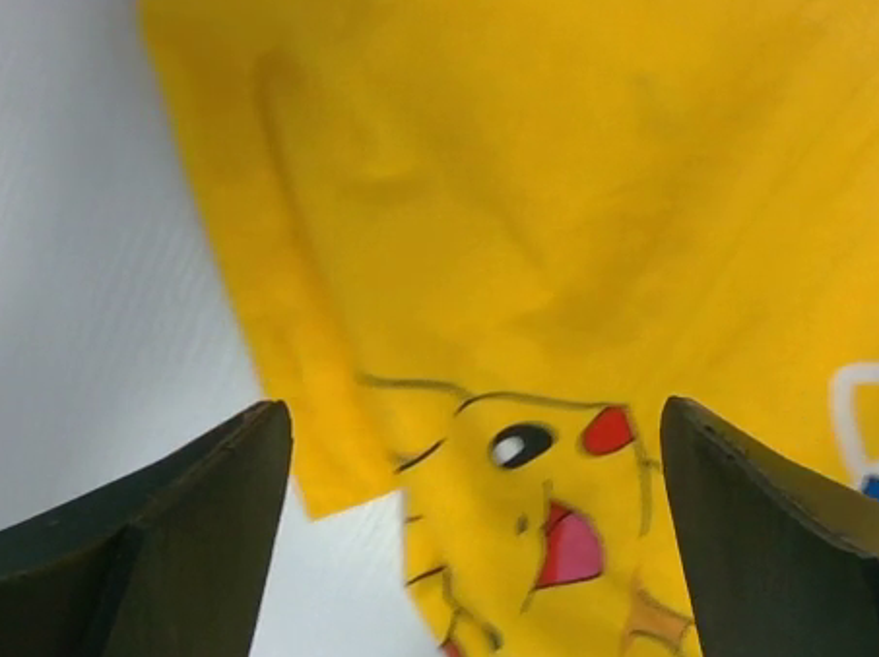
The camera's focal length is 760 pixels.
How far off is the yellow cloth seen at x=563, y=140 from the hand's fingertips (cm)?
~16.3 cm.
